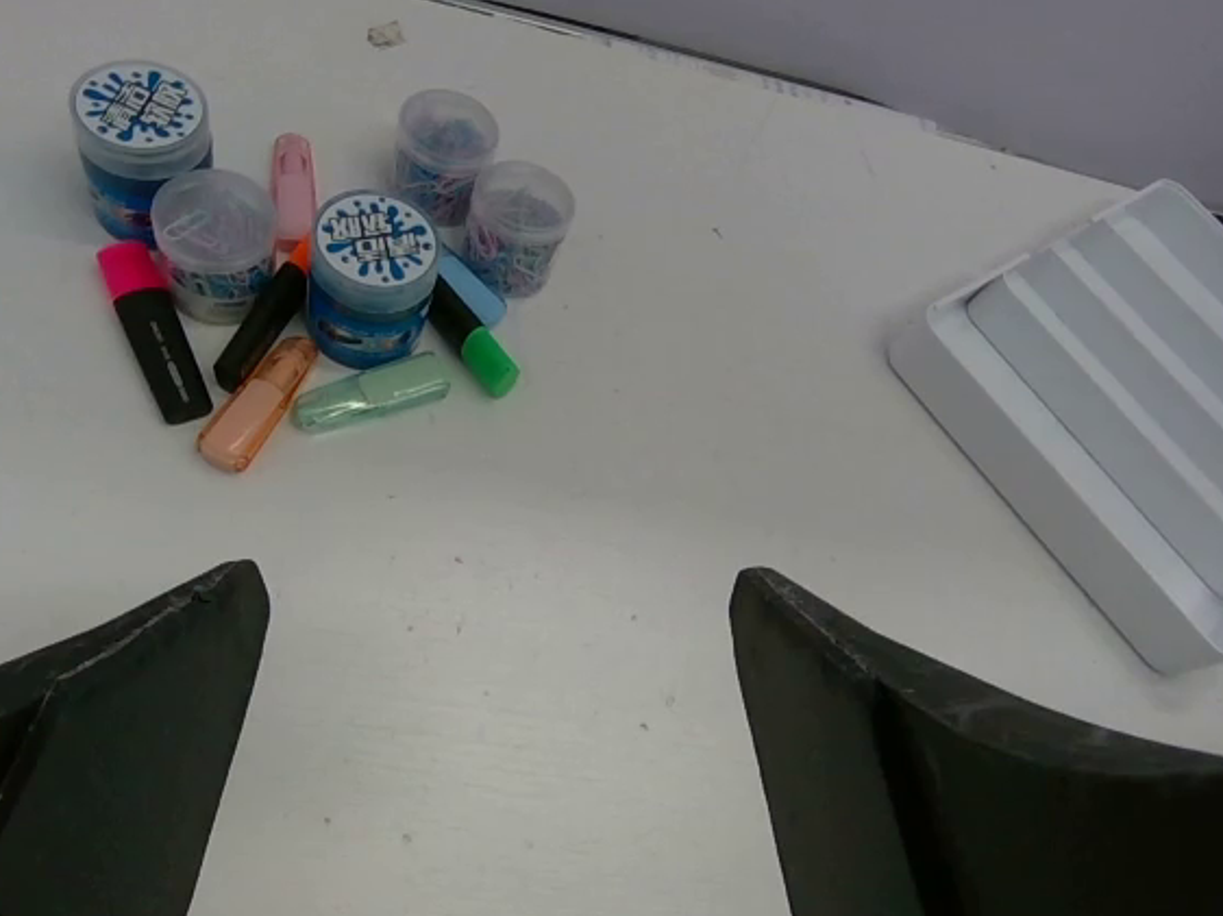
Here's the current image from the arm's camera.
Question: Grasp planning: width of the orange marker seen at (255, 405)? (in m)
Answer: Around 0.026 metres.

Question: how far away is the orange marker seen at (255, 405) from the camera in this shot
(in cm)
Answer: Around 42.2 centimetres.

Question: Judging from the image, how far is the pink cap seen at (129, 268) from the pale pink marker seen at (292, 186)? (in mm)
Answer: Around 108 millimetres.

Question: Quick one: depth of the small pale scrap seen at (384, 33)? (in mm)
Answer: Around 587 millimetres.

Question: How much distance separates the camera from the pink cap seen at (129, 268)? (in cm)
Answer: Around 43.3 centimetres.

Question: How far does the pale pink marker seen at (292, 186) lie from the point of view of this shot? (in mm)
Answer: Around 491 millimetres.

